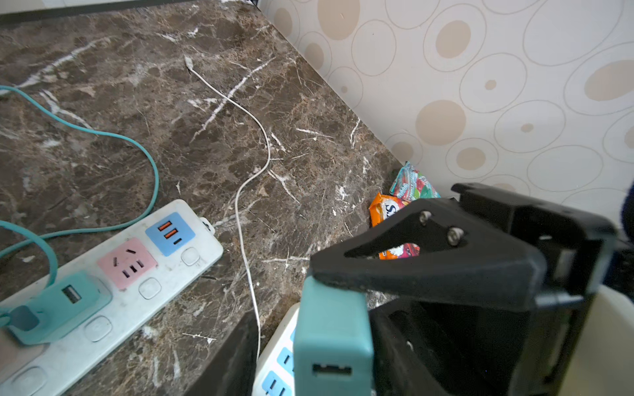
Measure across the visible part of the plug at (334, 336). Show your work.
Real size ≈ 2.5 cm
Opposite edges: (294, 336), (371, 336)
Size in the image = 371 - 294 = 77 px
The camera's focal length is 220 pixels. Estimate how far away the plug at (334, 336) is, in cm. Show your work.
Depth = focal length · real size / size in the image = 220 · 2.5 / 77 = 7.1 cm
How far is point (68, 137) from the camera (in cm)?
25.0
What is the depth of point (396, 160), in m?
0.543
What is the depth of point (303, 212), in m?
0.360
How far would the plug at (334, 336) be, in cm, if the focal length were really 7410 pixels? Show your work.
Depth = focal length · real size / size in the image = 7410 · 2.5 / 77 = 240.6 cm
